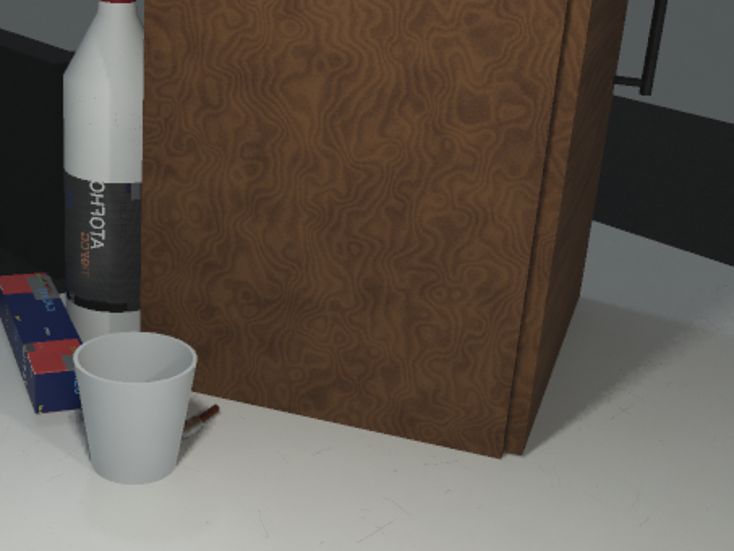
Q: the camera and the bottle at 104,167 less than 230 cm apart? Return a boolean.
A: true
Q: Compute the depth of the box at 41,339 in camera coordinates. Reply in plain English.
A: Close to 97.2 cm.
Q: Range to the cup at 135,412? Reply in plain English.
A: I'd estimate 81.6 cm.
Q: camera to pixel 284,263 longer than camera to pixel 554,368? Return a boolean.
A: false
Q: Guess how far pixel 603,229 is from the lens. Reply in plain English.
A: I'd say 147.2 cm.
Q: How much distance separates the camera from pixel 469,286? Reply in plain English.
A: I'd estimate 89.1 cm.
